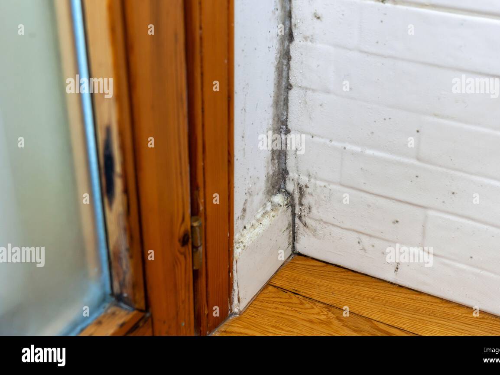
Prompt: how long the brass hinge at (196, 242) is? Tell me briefly.
Response: 0.07 m or so.

Prompt: Please tell me the depth of the brass hinge at (196, 242) as seen from the camera. Tell me briefly.
Response: Around 1.29 m.

